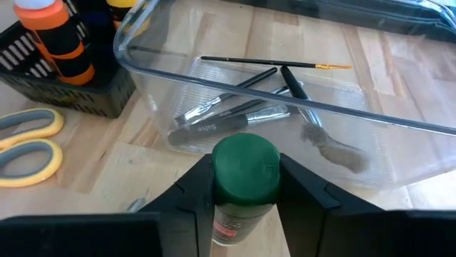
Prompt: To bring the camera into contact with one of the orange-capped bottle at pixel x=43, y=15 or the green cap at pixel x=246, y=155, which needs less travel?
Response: the green cap

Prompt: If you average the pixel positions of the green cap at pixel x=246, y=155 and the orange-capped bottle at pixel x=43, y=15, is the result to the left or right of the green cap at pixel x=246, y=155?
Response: left

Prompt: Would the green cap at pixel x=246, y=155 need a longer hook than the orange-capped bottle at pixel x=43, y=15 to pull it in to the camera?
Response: no

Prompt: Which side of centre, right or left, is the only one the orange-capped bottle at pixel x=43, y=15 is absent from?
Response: right

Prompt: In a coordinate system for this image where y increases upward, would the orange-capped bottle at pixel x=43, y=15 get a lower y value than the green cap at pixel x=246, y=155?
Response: no

